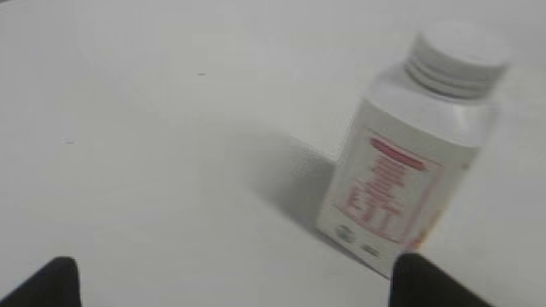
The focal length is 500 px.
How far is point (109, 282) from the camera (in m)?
0.279
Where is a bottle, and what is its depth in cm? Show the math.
Location: (425, 119)
Opposite edges: (360, 106), (466, 172)
Span in pixels = √((466 − 360)² + (172 − 106)²) = 125 px
Real span ≈ 5.8 cm
Distance from the camera = focal length × real span ÷ span in pixels = 500 × 5.8 ÷ 125 = 23.2 cm
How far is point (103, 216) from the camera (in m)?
0.310
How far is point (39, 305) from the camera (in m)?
0.090
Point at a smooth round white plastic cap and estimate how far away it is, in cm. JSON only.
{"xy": [459, 59], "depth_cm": 22.0}
